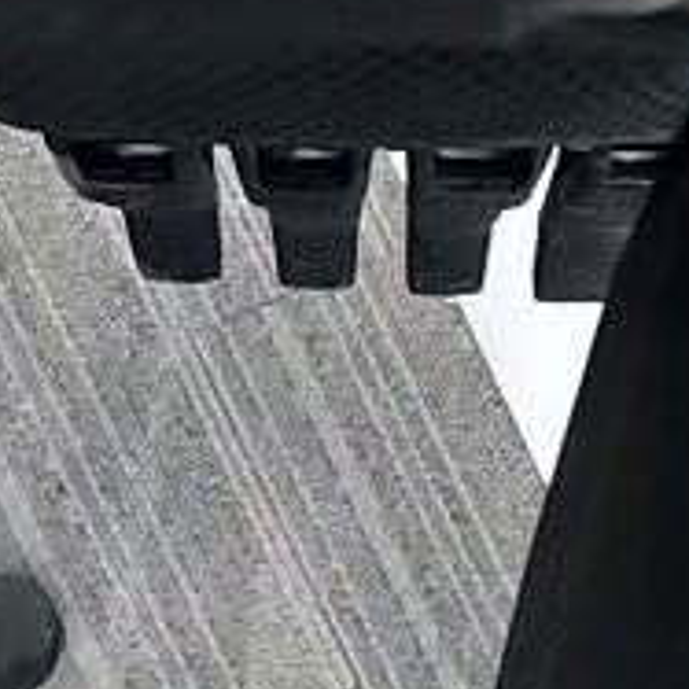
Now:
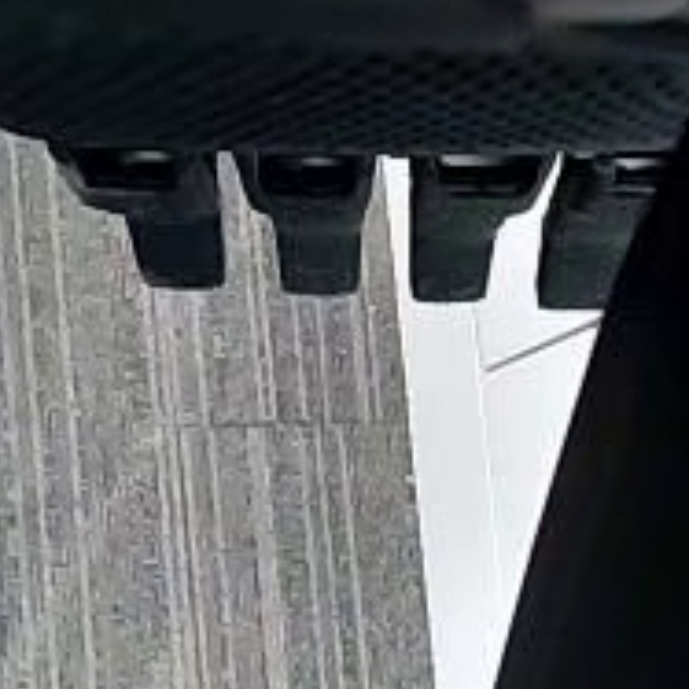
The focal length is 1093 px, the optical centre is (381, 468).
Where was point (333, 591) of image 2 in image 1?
[413, 446]
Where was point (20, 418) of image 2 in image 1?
[29, 384]
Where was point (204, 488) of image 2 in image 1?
[241, 391]
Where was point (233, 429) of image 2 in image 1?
[247, 316]
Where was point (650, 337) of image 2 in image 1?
on the gripper
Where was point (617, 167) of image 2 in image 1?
on the gripper
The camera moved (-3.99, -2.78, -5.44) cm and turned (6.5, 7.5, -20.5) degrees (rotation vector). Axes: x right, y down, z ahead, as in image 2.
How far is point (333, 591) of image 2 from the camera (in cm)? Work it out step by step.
In image 1: (413, 446)
Lens distortion: small
Corrected for the turn = (413, 446) rotated by (-6.5, -7.5, 20.5) degrees = (256, 555)
Disparity in x = 256 - 333 = -77 px
Pixels from centre = 256 - 381 = -125 px
Depth = (focal length · move right - pixels from centre · move ahead) / disparity = (1093 · (-3.99) - (-125) · (-5.44)) / (-77) = (-4361.07 - 680) / (-77) = -5041.07 / (-77) = 65.5 cm
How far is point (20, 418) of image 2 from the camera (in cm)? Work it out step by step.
In image 1: (29, 384)
Lens distortion: small
Corrected for the turn = (29, 384) rotated by (-6.5, -7.5, 20.5) degrees = (-97, 356)
Disparity in x = -97 - 20 = -117 px
Pixels from centre = -97 - 381 = -478 px
Depth = (focal length · move right - pixels from centre · move ahead) / disparity = (1093 · (-3.99) - (-478) · (-5.44)) / (-117) = (-4361.07 - 2600.32) / (-117) = -6961.39 / (-117) = 59.5 cm
